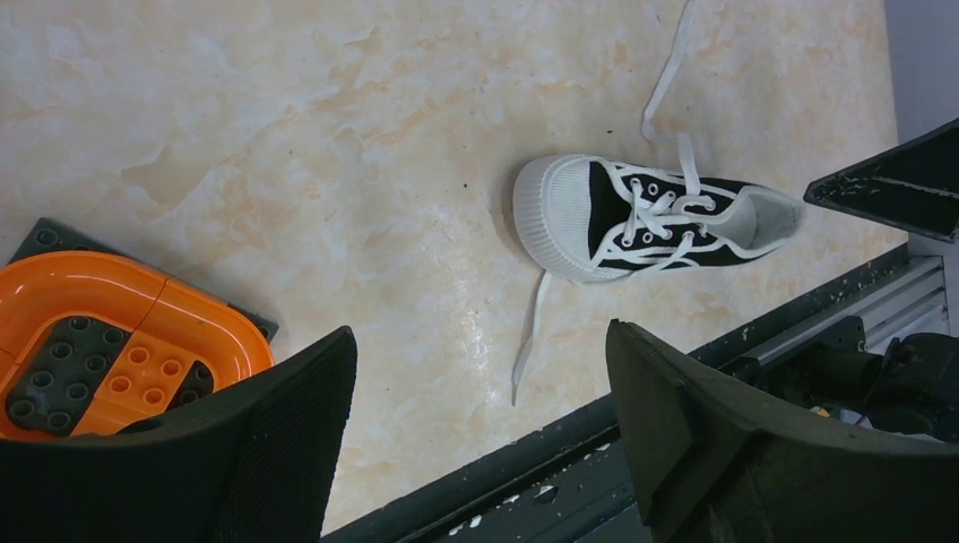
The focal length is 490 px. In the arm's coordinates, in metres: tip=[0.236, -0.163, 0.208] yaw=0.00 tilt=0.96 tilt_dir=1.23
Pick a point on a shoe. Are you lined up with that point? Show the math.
Shoe: at (618, 220)
Going straight down, the gripper lands at: (359, 304)
Error right in the image ≈ 0.178 m
Error up in the image ≈ 0.061 m
Image right, in the arm's axes = (cos(yaw), sin(yaw)) = (cos(0.00), sin(0.00)) = (1.000, 0.000)
Image up, in the arm's axes = (-sin(yaw), cos(yaw)) = (0.000, 1.000)
Move = error right * image right + error up * image up = 0.178 * (1.000, 0.000) + 0.061 * (0.000, 1.000) = (0.178, 0.061) m
New position = tip + move = (0.236, -0.163) + (0.178, 0.061) = (0.414, -0.102) m
Length of the move = sqrt(0.178^2 + 0.061^2) = 0.188 m
Lined up (within 0.02 m)? 0.188 >= 0.02, so no
